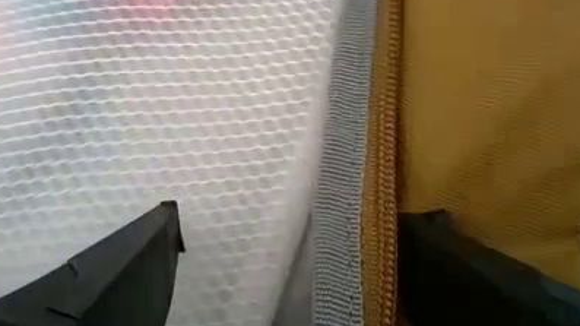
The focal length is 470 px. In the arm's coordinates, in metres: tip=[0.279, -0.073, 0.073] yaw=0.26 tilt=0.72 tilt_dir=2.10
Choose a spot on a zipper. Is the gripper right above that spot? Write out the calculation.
Zipper: at (380, 208)
Going straight down, the gripper lands at: (284, 236)
Error right in the picture ≈ 0.022 m
Error up in the picture ≈ 0.004 m
Picture right, in the arm's axes = (cos(yaw), sin(yaw)) = (cos(0.26), sin(0.26)) = (0.966, 0.257)
Picture up, in the arm's axes = (-sin(yaw), cos(yaw)) = (-0.257, 0.966)
Move = error right × picture right + error up × picture up = 0.022 × (0.966, 0.257) + 0.004 × (-0.257, 0.966) = (0.020, 0.010) m
New position = tip + move = (0.279, -0.073) + (0.020, 0.010) = (0.299, -0.063) m
Distance to move = √(0.020² + 0.010²) = 0.022 m
Lined up (within 0.02 m)? 0.022 ≥ 0.02, so no
